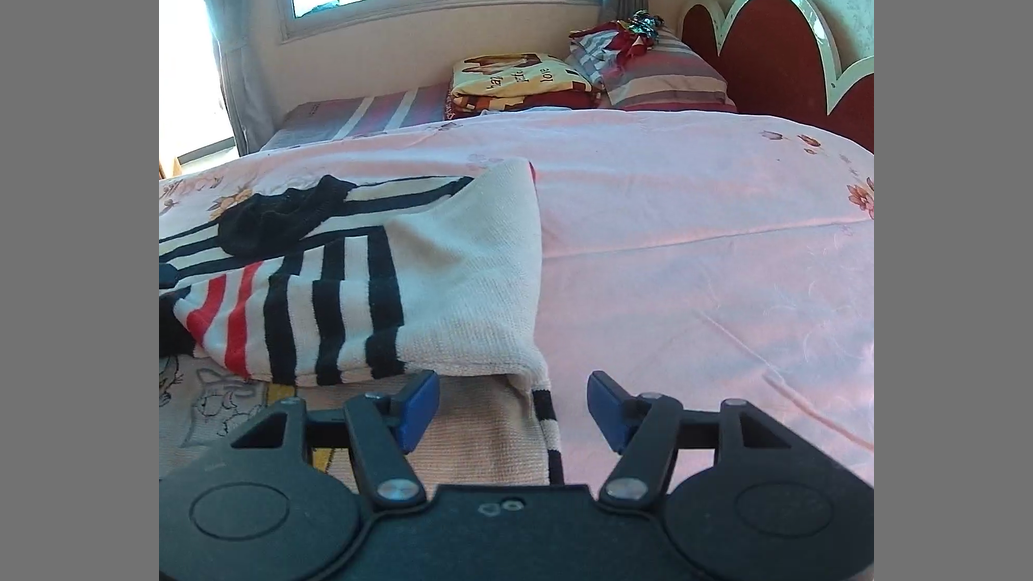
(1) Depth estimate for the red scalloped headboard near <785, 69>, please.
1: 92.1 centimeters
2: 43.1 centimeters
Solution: 1
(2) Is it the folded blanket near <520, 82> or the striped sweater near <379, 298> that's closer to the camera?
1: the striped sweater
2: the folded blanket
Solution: 1
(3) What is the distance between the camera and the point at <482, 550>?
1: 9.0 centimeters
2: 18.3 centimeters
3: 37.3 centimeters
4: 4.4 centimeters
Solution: 4
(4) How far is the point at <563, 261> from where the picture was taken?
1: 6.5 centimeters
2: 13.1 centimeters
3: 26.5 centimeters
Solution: 3
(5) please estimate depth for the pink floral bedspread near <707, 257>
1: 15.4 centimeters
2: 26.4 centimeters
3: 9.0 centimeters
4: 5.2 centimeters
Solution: 2
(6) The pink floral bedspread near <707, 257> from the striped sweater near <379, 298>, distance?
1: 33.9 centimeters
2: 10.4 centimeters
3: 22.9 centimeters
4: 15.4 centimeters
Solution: 3
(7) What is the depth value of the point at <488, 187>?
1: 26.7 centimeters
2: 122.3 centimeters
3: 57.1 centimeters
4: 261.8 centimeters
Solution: 1
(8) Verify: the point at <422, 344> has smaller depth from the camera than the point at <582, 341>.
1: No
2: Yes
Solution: 2
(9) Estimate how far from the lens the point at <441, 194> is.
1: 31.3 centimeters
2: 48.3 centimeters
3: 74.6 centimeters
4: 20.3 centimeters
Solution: 1
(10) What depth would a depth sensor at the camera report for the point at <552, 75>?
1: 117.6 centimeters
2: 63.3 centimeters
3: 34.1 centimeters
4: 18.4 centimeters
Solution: 1
